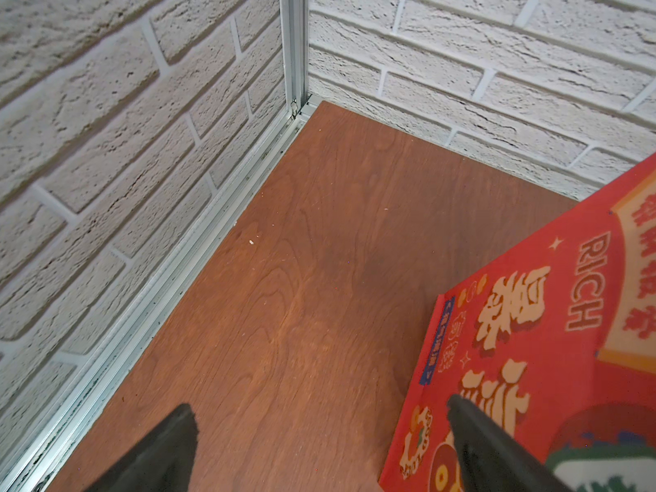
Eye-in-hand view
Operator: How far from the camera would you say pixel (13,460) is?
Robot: 28.8 cm
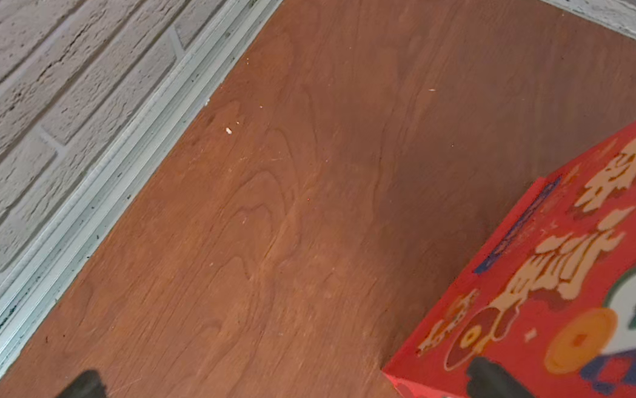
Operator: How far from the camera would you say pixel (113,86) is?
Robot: 36.2 cm
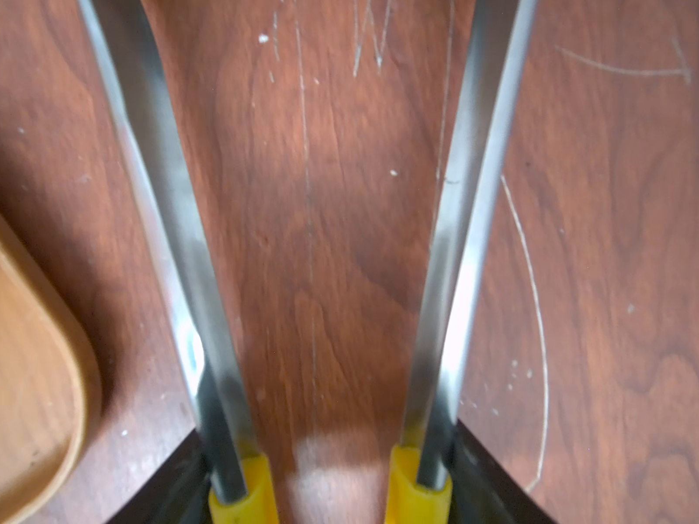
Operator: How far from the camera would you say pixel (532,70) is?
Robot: 9.1 cm
